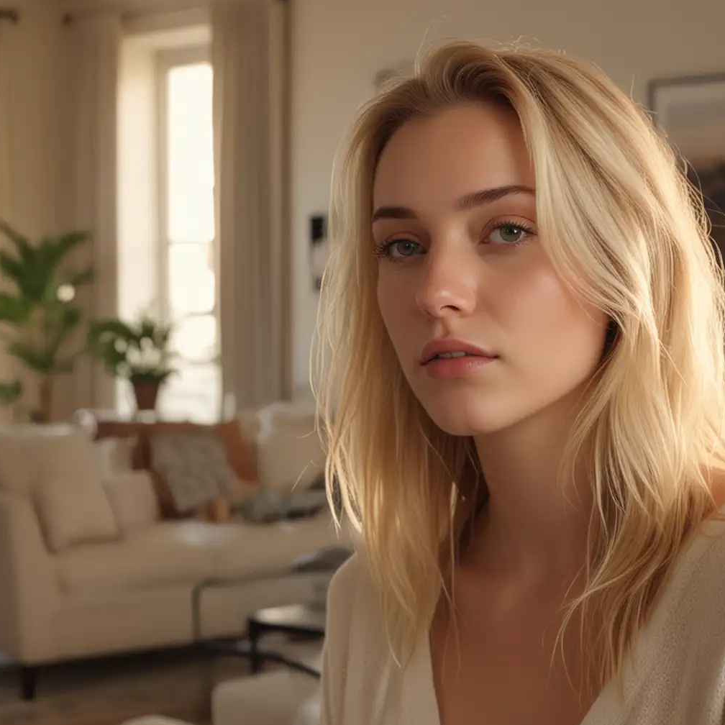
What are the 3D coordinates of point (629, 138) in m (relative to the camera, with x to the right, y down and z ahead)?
(0.20, -0.17, 1.26)

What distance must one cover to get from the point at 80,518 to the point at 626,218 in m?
4.94

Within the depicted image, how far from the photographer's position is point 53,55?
10.6 metres

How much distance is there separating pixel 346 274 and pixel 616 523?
1.08ft

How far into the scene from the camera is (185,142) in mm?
10052

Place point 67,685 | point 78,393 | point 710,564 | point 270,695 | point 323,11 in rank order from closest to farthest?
point 710,564 → point 270,695 → point 67,685 → point 323,11 → point 78,393

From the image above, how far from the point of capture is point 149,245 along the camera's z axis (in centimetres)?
1025

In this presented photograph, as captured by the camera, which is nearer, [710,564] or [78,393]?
[710,564]

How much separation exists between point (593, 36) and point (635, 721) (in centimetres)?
620

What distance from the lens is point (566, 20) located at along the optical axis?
23.9 ft

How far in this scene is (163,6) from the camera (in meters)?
9.72

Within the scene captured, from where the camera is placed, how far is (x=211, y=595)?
20.4 feet

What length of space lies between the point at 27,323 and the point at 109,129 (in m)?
1.24

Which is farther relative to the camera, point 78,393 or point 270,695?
point 78,393

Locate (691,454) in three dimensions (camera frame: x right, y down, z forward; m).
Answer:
(0.26, 0.07, 1.30)

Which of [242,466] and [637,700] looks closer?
[637,700]

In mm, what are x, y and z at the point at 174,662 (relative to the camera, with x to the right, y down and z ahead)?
(-704, 1123, 6321)

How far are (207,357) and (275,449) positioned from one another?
9.28ft

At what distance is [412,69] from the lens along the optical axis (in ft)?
4.63

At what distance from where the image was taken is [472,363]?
4.19 feet

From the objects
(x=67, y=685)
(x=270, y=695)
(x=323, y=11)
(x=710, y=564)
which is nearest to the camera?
(x=710, y=564)

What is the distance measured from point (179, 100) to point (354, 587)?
8.80 metres

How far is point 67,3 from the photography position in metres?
10.6
